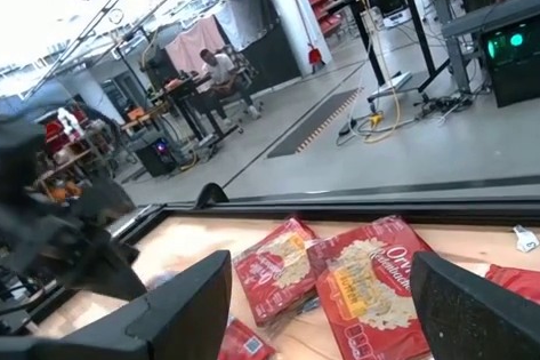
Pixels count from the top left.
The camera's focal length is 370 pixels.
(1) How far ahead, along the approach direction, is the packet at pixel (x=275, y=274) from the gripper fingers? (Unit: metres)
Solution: About 0.250 metres.
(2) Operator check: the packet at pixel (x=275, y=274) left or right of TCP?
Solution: Left, as far as I can tell.
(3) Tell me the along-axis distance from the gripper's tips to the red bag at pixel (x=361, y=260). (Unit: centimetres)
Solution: Around 20.8 centimetres to go.
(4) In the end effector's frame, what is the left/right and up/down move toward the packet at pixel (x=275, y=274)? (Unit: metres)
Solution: The alignment correction needed for the packet at pixel (x=275, y=274) in the end effector's frame is 0.027 metres left and 0.158 metres down.
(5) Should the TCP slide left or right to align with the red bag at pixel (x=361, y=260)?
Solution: My answer: right.
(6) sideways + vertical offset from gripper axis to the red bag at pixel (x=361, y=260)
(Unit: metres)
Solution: Move the gripper 0.056 metres right and 0.116 metres down.
